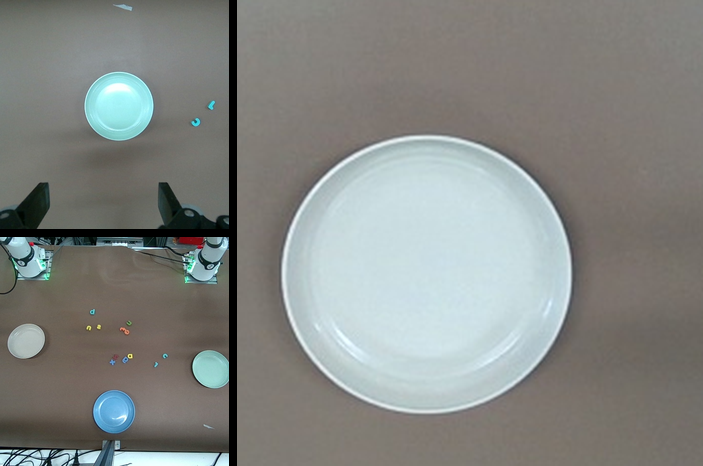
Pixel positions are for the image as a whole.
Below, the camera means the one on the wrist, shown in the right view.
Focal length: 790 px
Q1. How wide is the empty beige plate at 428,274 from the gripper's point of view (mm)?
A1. 200 mm

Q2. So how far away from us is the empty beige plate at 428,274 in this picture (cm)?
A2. 55.9 cm

